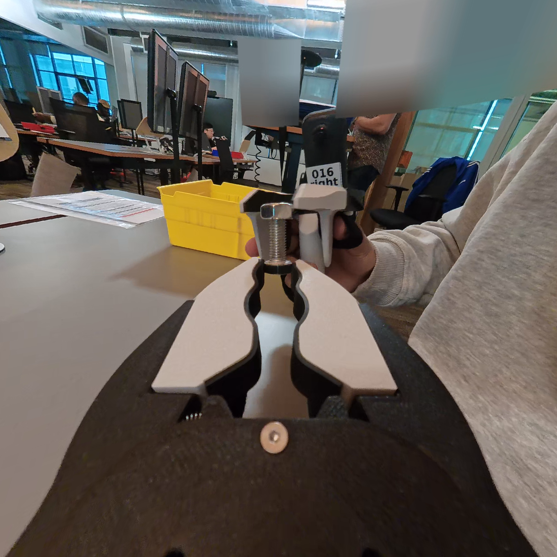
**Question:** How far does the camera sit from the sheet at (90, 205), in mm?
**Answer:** 587 mm.

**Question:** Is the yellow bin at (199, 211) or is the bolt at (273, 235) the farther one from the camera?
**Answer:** The yellow bin.

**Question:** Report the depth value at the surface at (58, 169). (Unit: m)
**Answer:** 2.08 m.

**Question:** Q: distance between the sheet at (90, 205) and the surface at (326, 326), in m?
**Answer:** 0.73 m.

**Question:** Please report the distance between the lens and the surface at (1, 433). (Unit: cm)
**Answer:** 15 cm.

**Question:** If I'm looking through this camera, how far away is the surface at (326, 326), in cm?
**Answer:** 8 cm.

